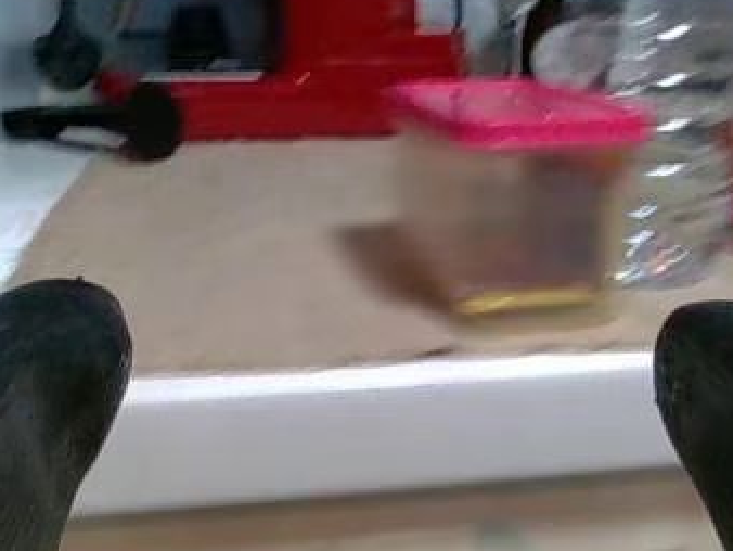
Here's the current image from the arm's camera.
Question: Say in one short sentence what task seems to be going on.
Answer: The gripper seems to be reaching toward a small plastic tub on a counter, perhaps to pick it up.

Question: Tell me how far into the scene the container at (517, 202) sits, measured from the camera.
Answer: 266 millimetres

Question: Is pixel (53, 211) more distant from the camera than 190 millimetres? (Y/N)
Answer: Y

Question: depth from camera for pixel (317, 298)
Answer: 305 millimetres

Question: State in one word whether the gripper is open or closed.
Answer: Open

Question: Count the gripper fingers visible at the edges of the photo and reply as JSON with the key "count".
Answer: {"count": 2}

